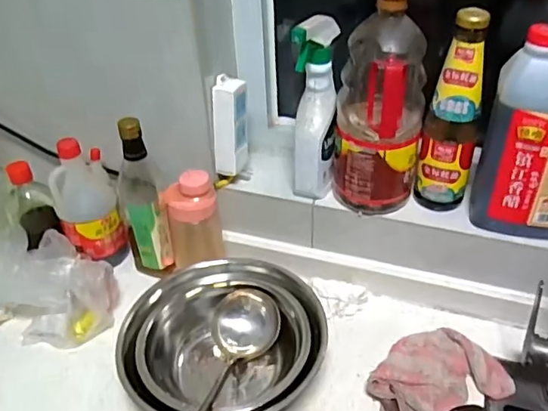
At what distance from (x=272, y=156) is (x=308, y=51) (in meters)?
0.230

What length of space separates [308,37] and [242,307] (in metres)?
0.357

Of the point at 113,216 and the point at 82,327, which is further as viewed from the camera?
the point at 113,216

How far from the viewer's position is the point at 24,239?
31.92 inches

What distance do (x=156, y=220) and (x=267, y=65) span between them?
277 mm

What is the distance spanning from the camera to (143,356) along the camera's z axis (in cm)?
64.6

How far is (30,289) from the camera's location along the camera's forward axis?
0.689m

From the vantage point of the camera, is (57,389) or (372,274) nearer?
(57,389)

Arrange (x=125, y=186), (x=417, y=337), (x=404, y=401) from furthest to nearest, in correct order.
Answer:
(x=125, y=186) > (x=417, y=337) > (x=404, y=401)

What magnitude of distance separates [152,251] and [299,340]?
263 millimetres

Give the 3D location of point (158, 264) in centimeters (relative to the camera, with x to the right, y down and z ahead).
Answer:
(-17.2, 8.9, 82.1)

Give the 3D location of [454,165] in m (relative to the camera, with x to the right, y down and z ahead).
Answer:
(0.235, -0.052, 0.681)

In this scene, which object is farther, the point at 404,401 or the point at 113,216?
the point at 113,216

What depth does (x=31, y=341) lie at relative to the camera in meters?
0.738

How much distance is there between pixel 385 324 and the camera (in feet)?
2.443

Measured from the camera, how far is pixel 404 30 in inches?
24.04

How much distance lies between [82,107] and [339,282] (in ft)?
1.646

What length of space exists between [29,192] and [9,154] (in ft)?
0.347

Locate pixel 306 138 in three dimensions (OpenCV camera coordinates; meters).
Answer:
(0.044, -0.089, 0.709)

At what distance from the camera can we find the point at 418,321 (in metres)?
0.743

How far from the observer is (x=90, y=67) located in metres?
0.877

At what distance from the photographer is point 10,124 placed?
2.886 feet

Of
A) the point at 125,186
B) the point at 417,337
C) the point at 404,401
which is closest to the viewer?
the point at 404,401
